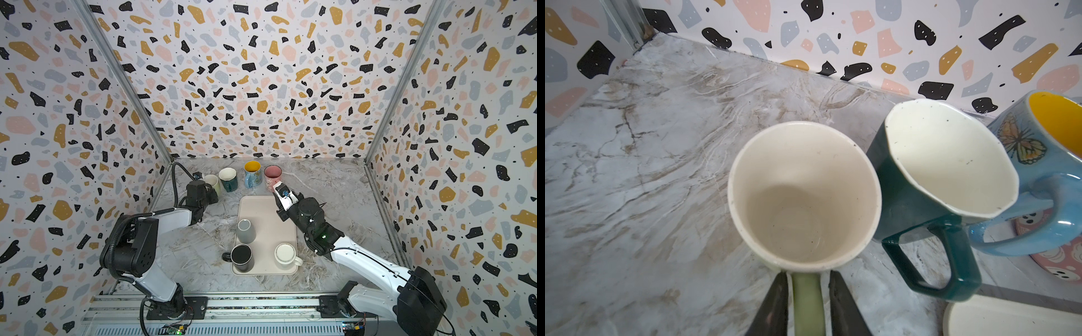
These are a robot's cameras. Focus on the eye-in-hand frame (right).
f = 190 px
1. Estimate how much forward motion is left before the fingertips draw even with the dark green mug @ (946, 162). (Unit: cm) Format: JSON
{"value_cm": 7.5}
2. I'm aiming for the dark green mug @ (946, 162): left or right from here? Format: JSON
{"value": "right"}
